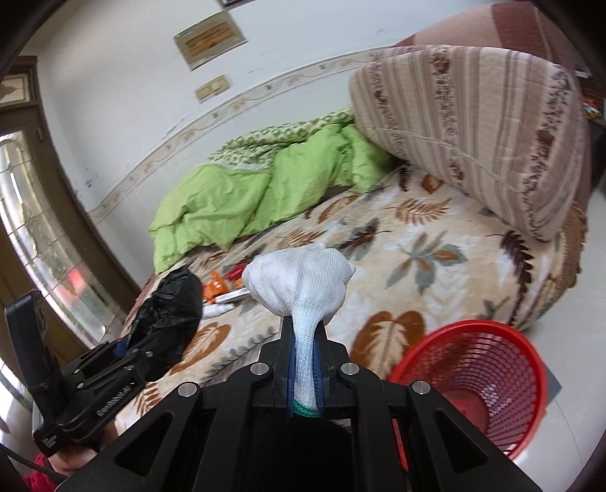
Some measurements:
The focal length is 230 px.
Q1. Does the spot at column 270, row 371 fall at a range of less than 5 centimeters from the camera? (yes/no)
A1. No

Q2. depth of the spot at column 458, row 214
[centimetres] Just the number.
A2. 42.6

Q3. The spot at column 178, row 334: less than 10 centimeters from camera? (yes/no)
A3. No

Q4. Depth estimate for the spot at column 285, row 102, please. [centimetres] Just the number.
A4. 94.3

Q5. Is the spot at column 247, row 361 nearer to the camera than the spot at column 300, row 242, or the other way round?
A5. spot at column 247, row 361

